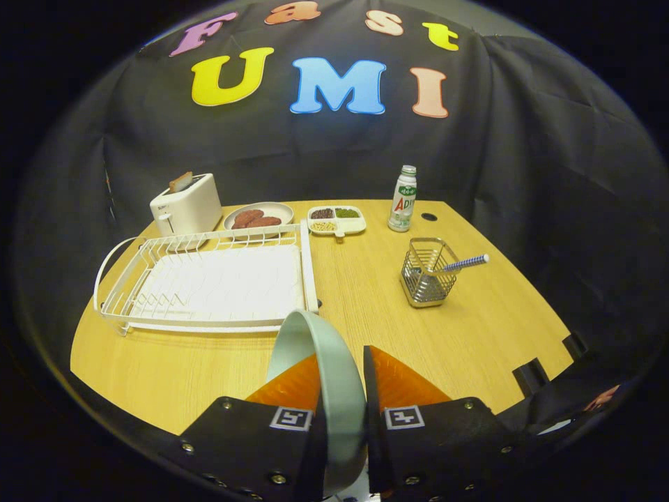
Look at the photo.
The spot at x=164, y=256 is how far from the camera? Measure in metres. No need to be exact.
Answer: Roughly 0.46 m from the viewpoint.
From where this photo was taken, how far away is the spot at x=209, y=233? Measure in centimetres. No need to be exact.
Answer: That's 45 cm.
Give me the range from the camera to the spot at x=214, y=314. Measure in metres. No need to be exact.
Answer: 0.33 m.
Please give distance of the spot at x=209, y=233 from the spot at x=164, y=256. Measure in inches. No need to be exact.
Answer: Best guess: 7 in.
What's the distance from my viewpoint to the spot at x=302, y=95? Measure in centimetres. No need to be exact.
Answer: It's about 64 cm away.
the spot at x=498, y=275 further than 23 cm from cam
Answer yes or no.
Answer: Yes
